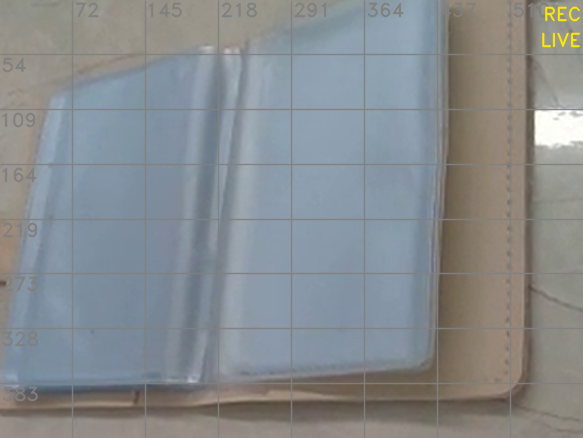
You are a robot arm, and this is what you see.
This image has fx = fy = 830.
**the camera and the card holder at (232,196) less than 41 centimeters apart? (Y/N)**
Y

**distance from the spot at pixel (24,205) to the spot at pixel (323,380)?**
13.3 centimeters

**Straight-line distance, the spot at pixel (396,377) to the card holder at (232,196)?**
6.5 centimeters

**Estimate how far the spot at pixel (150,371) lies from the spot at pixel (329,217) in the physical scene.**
5.9 centimeters

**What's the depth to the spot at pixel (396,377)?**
17.9 centimeters

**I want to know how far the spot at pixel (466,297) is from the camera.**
17.8 centimeters

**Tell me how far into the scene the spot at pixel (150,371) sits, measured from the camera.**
20.4 centimeters

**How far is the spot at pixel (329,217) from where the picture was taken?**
19.5 centimeters

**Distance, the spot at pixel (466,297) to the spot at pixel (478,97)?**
4.8 centimeters

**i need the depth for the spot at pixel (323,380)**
18.8 centimeters

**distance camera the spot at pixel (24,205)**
27.1 centimeters

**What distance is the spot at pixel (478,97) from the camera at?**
19.5 centimeters

